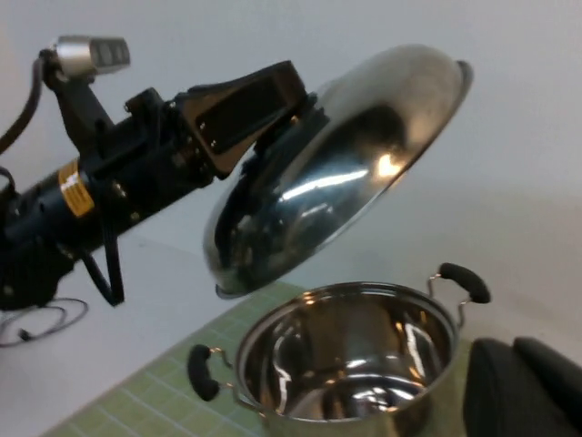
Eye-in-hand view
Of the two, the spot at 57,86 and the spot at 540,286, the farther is the spot at 540,286.
